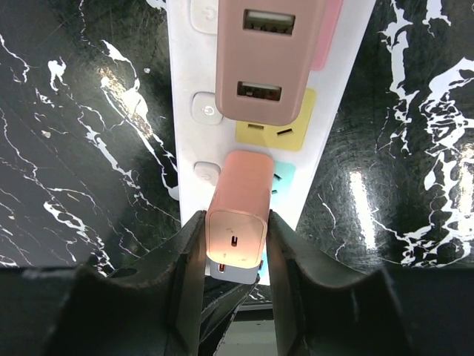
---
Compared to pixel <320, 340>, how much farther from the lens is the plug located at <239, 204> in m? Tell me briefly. Approximately 0.065 m.
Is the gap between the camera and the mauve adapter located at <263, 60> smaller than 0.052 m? nope
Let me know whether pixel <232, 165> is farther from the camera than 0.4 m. nope
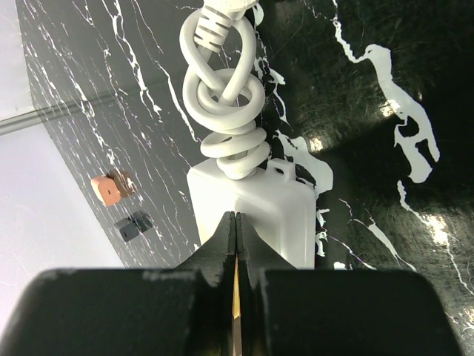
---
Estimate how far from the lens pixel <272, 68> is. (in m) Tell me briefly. I'd estimate 0.133 m.
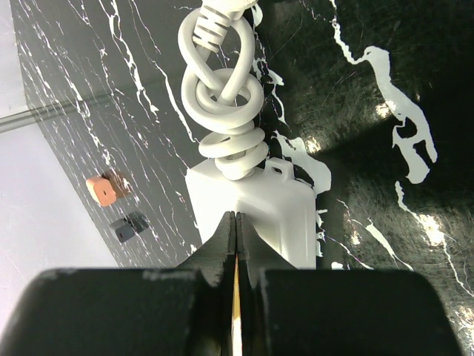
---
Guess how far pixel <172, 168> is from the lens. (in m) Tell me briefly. 0.264 m, roughly.
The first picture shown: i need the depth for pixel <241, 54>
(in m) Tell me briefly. Somewhere near 0.076 m.
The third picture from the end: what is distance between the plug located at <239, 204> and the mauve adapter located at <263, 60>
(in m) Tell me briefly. It's about 0.066 m.
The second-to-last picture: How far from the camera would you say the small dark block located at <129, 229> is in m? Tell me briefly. The depth is 0.489 m.
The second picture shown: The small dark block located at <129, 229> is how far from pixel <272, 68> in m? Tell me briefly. That's roughly 0.431 m.
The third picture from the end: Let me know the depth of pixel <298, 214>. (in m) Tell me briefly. 0.181 m, roughly.
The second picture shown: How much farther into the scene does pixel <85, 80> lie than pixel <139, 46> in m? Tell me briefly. I'd say 0.133 m.
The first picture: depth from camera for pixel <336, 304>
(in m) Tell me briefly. About 0.047 m.
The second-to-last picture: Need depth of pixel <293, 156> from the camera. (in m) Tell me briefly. It's 0.148 m away.
